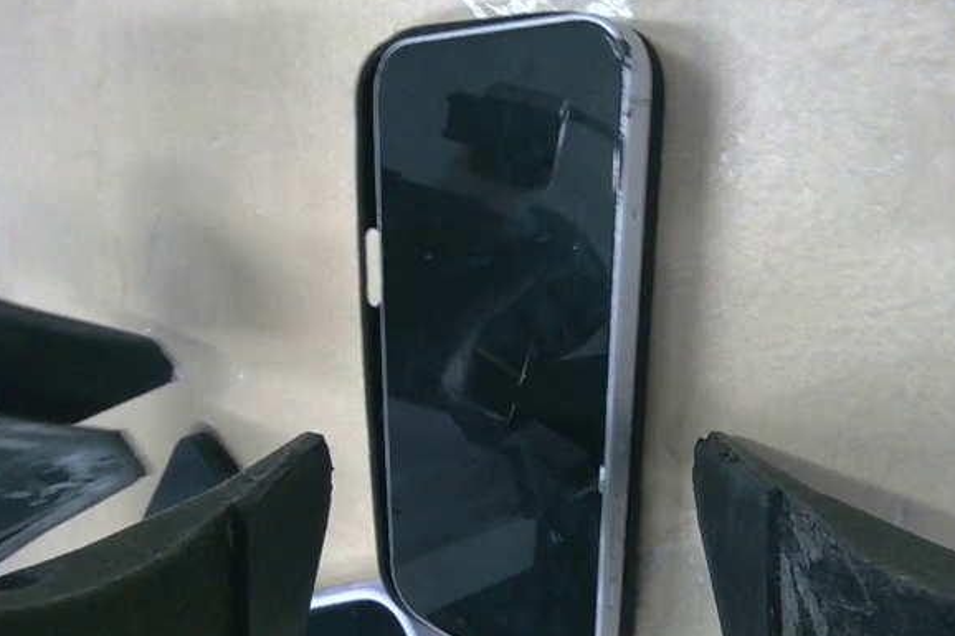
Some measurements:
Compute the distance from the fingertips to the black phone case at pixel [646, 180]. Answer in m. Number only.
0.06
